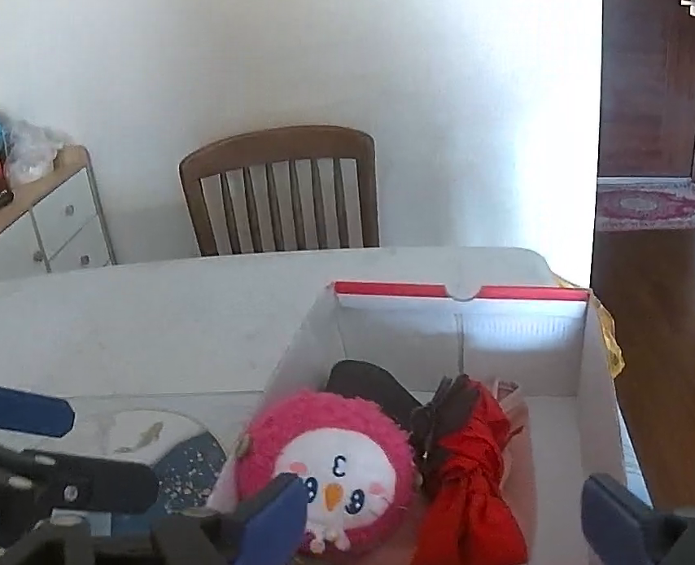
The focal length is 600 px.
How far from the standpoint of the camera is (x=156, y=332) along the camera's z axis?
67.6 cm

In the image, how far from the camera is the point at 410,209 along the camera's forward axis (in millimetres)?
1488

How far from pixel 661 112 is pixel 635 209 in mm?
640

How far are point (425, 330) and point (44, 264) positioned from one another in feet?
3.56

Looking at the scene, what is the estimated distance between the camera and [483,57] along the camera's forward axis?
4.262 ft

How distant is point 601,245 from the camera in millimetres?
2397

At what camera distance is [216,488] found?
0.992ft

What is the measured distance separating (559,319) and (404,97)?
1.02 metres

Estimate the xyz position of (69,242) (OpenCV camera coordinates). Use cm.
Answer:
(-68.3, -11.0, 137.9)

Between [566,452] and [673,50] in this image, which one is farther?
[673,50]

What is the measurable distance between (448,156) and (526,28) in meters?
0.36

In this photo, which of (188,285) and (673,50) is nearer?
(188,285)

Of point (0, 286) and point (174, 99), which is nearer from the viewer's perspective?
point (0, 286)

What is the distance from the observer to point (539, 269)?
69.1 cm

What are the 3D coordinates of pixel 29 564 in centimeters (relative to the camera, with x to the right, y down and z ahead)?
(-4.9, 3.9, 7.4)

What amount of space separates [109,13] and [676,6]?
8.667 ft

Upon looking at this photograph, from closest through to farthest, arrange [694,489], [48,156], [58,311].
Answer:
[58,311] < [694,489] < [48,156]

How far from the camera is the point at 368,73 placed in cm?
134.4

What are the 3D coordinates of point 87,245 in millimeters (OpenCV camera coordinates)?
(-674, -106, 1469)

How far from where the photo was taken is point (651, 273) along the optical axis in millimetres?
2143

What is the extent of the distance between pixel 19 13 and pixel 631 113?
2.79 m

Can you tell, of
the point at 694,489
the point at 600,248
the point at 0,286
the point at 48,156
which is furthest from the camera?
the point at 600,248

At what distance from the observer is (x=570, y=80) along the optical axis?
51.18 inches
